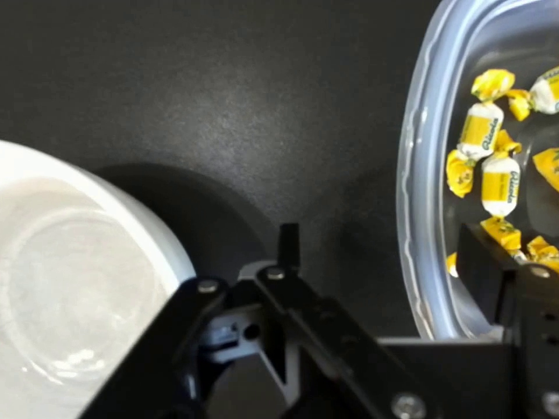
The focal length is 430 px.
Range to the point at (375, 134)?
8 inches
Going by depth from the camera, is the point at (410, 282) the nearer one relative to the point at (496, 377)?
no
Tell me the distance from the viewpoint to the point at (29, 169).
6 inches
Looking at this photo, what's the depth of the point at (190, 371)?
4 inches
Find the depth of the point at (68, 35).
9 inches
distance from camera to the point at (511, 53)?
7 inches
